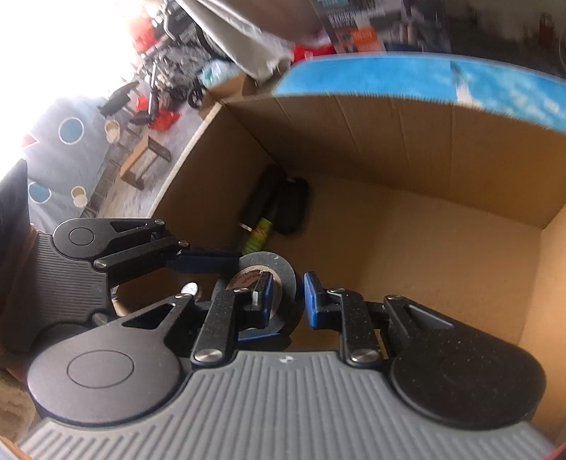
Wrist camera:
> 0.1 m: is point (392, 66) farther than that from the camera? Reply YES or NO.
YES
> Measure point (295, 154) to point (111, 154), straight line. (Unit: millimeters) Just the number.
2213
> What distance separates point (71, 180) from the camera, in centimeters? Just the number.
162.6
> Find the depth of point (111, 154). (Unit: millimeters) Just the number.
1851
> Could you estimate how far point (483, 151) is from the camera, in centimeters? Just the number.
13.3
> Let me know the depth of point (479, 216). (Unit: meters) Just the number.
0.190
